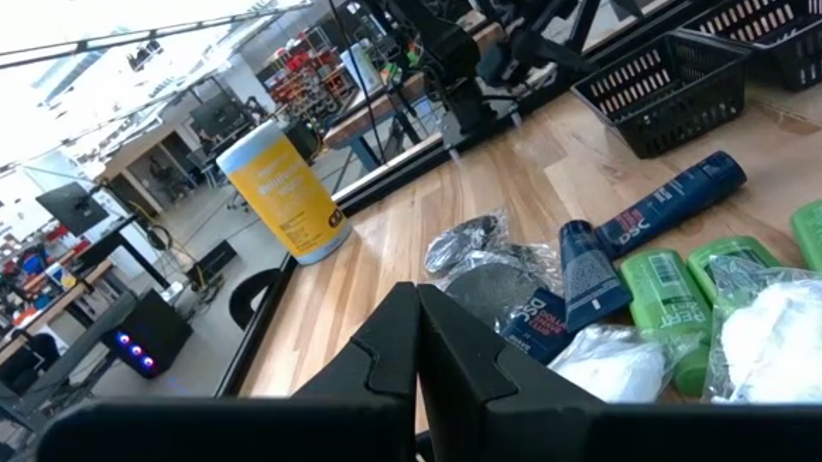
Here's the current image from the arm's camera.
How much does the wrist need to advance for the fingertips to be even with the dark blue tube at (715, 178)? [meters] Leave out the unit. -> 0.22
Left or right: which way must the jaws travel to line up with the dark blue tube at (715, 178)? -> right
